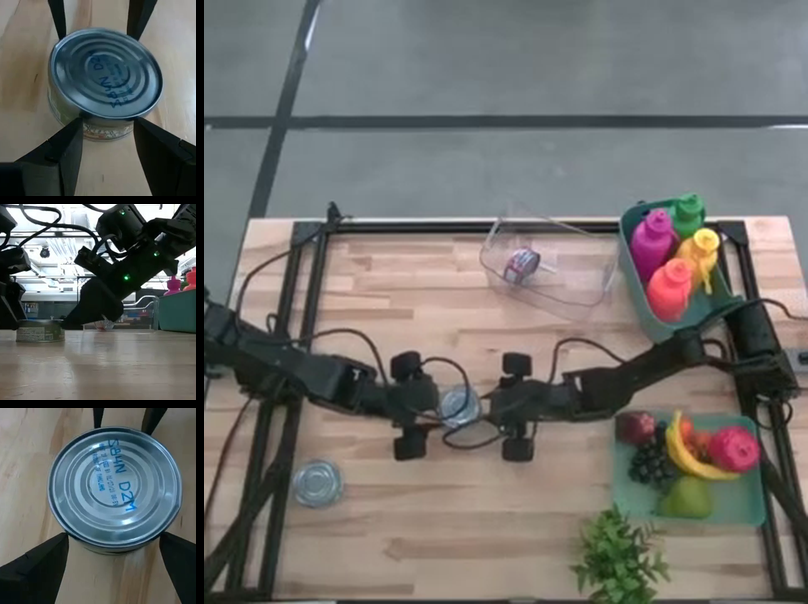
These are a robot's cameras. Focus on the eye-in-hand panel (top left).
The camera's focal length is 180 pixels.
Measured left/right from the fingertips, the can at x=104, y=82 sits 0.005 m left.
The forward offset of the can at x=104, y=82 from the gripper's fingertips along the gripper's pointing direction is 0.013 m.
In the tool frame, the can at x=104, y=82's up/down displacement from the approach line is 0.025 m up.
